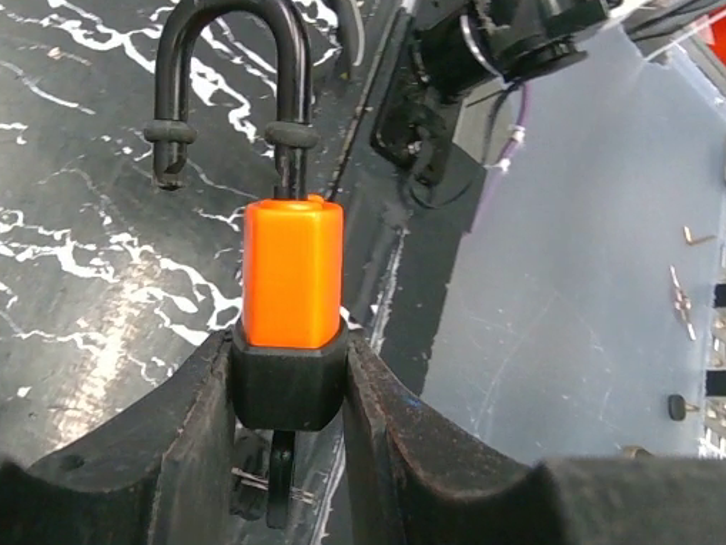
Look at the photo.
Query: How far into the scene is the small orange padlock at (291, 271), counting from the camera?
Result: 10.9 cm, roughly.
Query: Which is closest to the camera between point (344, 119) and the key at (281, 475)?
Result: The key at (281, 475) is closer.
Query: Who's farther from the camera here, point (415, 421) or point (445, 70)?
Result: Point (445, 70) is the farther one.
